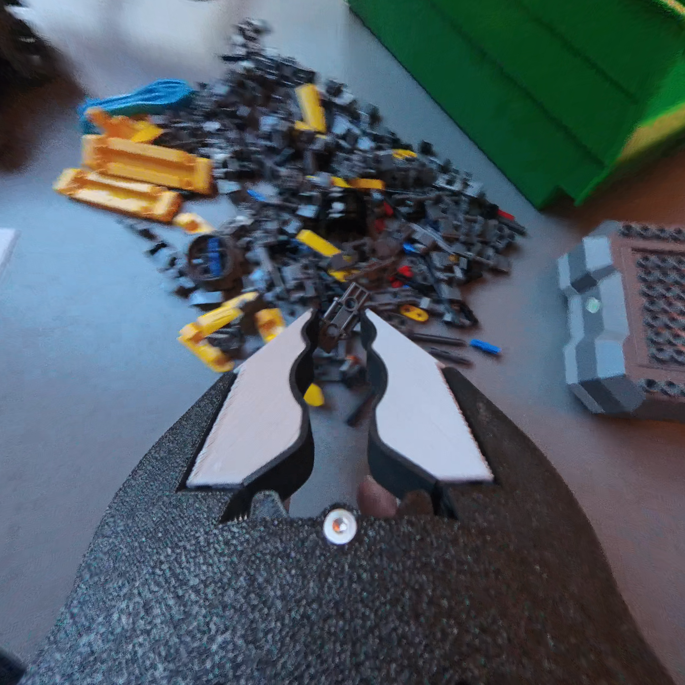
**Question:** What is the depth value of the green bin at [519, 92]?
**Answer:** Approx. 0.166 m.

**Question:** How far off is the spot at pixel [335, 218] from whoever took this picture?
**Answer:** Approx. 0.176 m.

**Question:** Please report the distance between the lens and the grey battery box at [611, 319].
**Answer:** Approx. 0.142 m.

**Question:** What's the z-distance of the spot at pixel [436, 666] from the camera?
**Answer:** Approx. 0.038 m.

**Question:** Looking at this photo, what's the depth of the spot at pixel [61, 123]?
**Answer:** Approx. 0.237 m.

